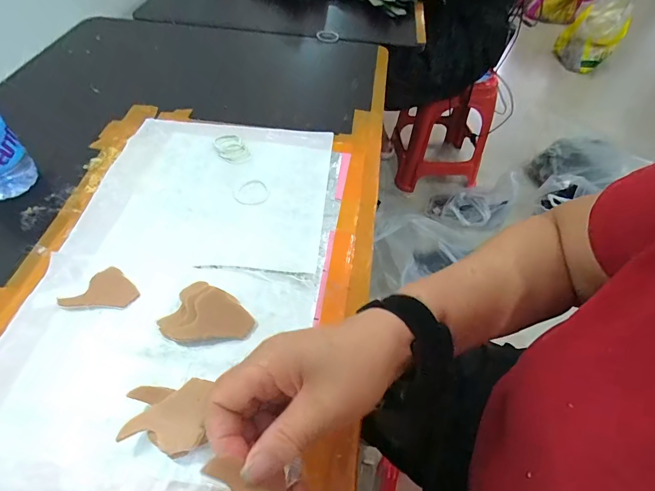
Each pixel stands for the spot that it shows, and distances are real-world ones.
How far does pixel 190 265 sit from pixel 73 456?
0.18 metres

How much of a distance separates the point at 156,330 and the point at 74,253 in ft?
0.45

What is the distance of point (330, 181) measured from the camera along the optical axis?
0.50 m

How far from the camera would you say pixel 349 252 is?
1.398ft

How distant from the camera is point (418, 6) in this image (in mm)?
894

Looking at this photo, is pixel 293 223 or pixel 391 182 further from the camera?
pixel 391 182

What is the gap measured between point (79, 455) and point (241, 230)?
9.71 inches

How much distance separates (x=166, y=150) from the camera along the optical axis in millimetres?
528

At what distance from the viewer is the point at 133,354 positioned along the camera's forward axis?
0.34 meters

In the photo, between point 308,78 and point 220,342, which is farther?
point 308,78

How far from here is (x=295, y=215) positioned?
46.2 centimetres

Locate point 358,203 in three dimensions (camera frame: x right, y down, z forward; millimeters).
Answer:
(38, -52, 475)

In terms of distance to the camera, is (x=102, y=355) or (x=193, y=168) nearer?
(x=102, y=355)

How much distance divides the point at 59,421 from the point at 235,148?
1.170 feet

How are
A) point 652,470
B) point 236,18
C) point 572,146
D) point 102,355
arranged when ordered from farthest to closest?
point 572,146 > point 236,18 > point 102,355 > point 652,470

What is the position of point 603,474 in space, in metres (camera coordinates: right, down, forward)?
(0.141, 0.117, 0.192)

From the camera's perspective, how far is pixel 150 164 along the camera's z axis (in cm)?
50.9

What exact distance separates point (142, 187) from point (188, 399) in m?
0.28

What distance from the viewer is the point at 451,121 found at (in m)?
1.75

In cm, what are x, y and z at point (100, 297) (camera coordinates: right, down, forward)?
(-21.7, 4.9, 37.8)

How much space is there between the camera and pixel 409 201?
5.374 feet

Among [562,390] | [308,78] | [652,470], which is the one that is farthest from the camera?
[308,78]

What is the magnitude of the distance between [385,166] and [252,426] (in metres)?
1.55
